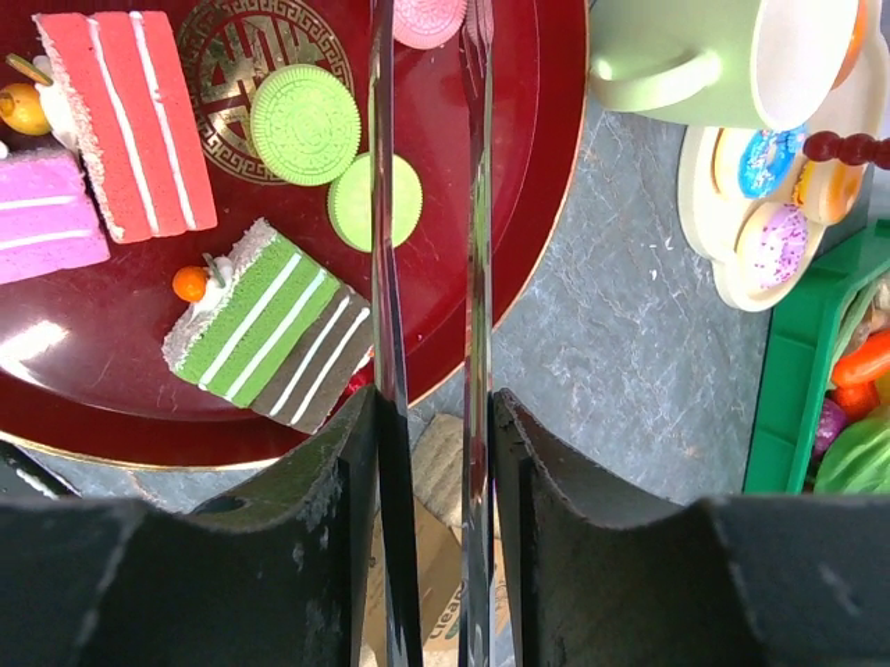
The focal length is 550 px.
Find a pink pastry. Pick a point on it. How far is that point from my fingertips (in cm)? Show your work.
Where the fingertips would meet: pixel (435, 399), depth ≈ 14.9 cm
Pink pastry: pixel (50, 232), depth ≈ 16.1 cm
Forward = object depth - fingertip depth = 16.1 - 14.9 = 1.2 cm
Right of the fingertips ≈ -11.5 cm
Down from the fingertips ≈ -4.8 cm
Total distance = sqrt(forward^2 + right^2 + down^2) = sqrt(1.2^2 + (-11.5)^2 + (-4.8)^2) = 12.5 cm
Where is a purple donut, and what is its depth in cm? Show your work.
Pixel: (783, 239)
Edges: (768, 287), (795, 207)
Apparent size = sqrt((795 - 768)^2 + (287 - 207)^2) = 84 px
True size ≈ 6.5 cm
Distance = focal length * true size / apparent size = 550 * 6.5 / 84 = 42.6 cm
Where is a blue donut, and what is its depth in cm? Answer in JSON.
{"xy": [761, 174], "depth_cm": 37.2}
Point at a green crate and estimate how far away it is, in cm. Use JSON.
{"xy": [808, 316], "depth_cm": 50.1}
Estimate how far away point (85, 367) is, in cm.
20.4
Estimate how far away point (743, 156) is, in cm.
36.6
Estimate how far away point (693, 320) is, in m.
0.46
